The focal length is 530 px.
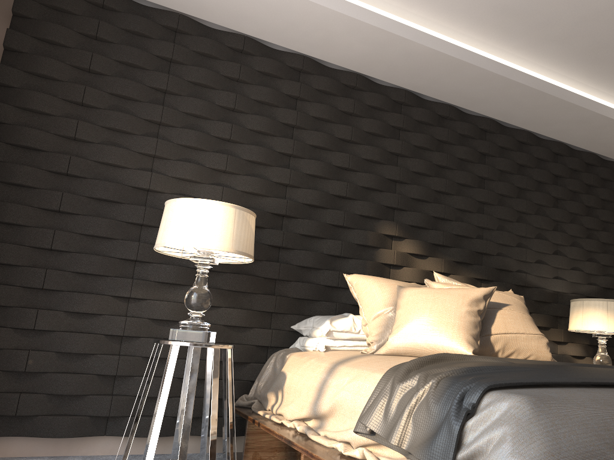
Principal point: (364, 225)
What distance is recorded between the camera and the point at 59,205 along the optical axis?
2.69 m

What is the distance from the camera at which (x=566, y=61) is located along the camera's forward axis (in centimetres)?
367

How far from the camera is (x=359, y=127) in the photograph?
3.65 meters

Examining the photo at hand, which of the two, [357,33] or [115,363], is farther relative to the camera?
[357,33]

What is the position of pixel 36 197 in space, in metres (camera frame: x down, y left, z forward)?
(-0.14, 1.66, 2.67)

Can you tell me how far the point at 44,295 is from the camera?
8.65 feet

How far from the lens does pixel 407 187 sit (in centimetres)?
376

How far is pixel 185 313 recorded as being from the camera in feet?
9.56

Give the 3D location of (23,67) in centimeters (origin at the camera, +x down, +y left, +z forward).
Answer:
(-82, 177, 273)

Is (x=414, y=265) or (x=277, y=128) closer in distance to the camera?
(x=277, y=128)

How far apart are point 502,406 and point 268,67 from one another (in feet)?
8.73

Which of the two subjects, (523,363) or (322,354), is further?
(322,354)

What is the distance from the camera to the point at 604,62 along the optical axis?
12.0ft

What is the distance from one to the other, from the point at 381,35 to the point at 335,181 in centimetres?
96

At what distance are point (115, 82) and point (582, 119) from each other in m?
3.31

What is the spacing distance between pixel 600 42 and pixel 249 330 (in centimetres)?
286

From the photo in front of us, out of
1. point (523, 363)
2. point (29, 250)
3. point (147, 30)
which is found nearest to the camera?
point (523, 363)

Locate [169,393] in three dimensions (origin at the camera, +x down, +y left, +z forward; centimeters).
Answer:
(90, 104, 281)

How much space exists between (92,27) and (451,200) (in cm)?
255

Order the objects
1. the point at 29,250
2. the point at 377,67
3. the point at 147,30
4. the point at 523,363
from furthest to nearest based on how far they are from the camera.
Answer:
the point at 377,67, the point at 147,30, the point at 29,250, the point at 523,363

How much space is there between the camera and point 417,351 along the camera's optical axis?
7.96 feet

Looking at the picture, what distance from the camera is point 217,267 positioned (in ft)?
9.91

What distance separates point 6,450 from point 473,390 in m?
2.33
